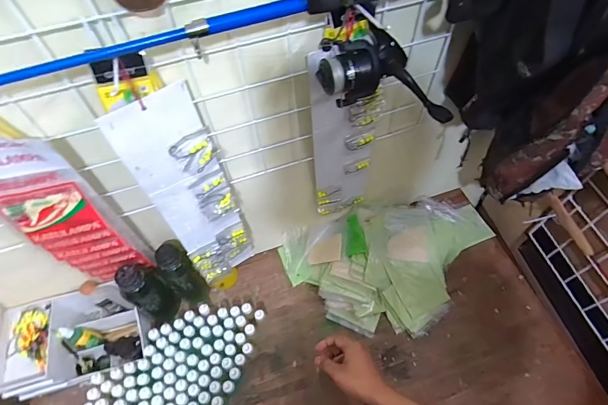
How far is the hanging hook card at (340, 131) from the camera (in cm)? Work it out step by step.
Edges: (337, 47), (348, 208)
Physical size ≈ 25.4 cm
Size in pixels = √((348 − 337)² + (208 − 47)²) = 161 px
Focal length ≈ 370 px
Distance = focal length × physical size / size in pixels = 370 × 25.4 / 161 = 58.4 cm
